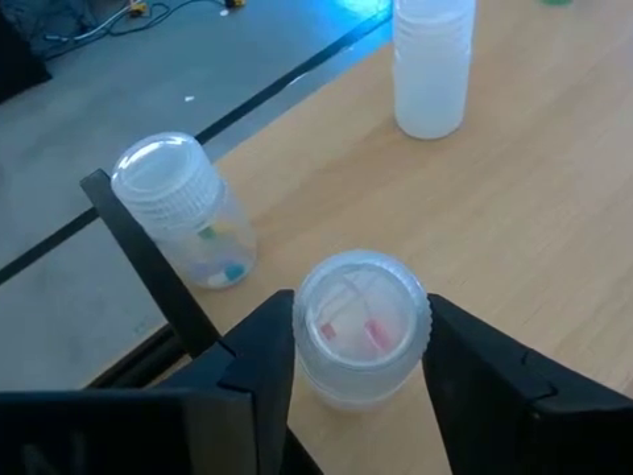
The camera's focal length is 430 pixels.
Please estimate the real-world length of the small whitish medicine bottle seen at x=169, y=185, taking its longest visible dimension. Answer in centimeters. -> I'd put the small whitish medicine bottle seen at x=169, y=185 at 6.6 centimeters.
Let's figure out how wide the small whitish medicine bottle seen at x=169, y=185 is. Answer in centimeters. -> Approximately 3.2 centimeters.
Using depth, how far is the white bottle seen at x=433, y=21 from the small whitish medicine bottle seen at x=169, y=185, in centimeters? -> About 11.6 centimeters.
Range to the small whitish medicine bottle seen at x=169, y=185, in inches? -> The camera is 5.5 inches from the small whitish medicine bottle seen at x=169, y=185.
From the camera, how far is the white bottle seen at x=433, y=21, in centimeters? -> The depth is 16.3 centimeters.
